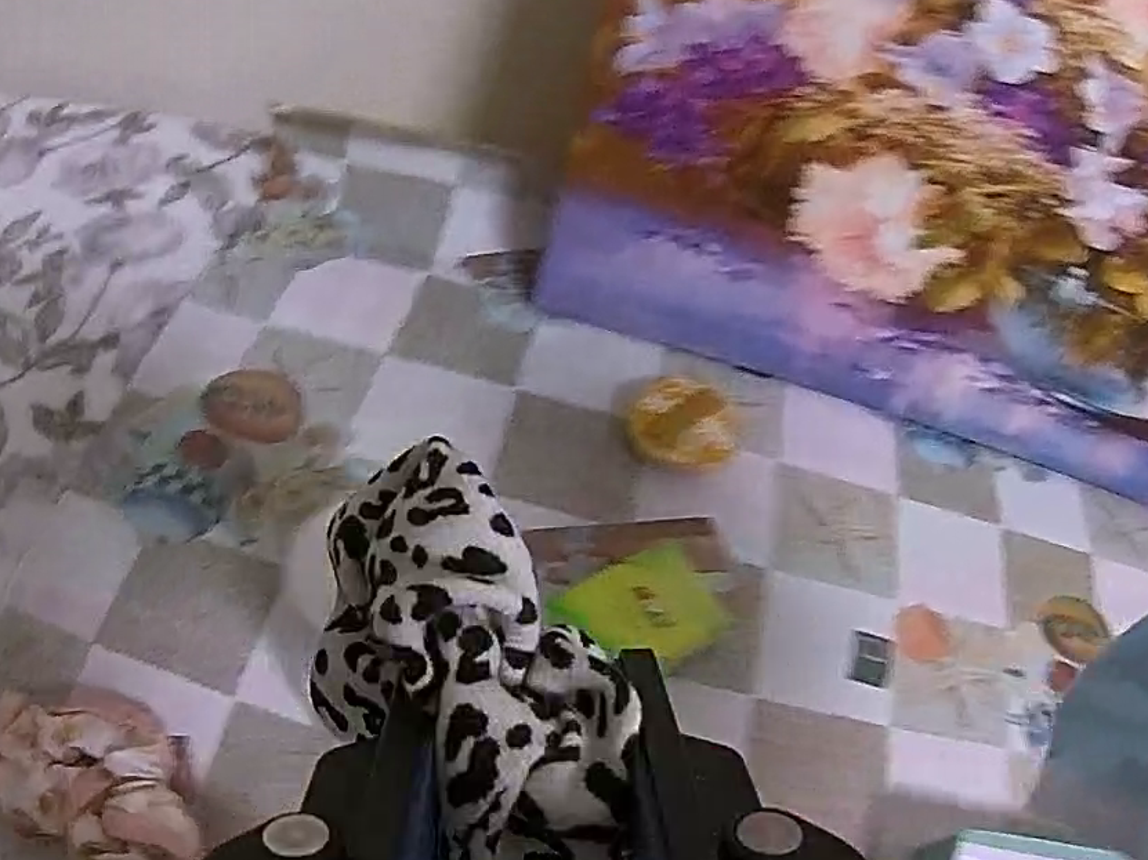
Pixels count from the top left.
(1) If a sheet slid horizontally across the camera's lens and covered the flower painting before the leopard-print scrunchie, which side did it come in from, left or right?
A: right B: left
Solution: A
(2) If objects were handed over in order from the top of the image to the bottom, which of the flower painting or the leopard-print scrunchie would be handed over first?
A: the flower painting B: the leopard-print scrunchie
Solution: A
(3) Suppose a cable pulls the leopard-print scrunchie and the flower painting toward the lens at the same speed. Does the leopard-print scrunchie arrive first?
A: no B: yes
Solution: B
(4) Measuring horizontal pixel position from the image's left edge, is the flower painting farther from that edge than the leopard-print scrunchie?
A: no B: yes
Solution: B
(5) If an ultrasonic sensor beside the lens pinged both, which echo would return first: the leopard-print scrunchie or the flower painting?
A: the leopard-print scrunchie B: the flower painting
Solution: A
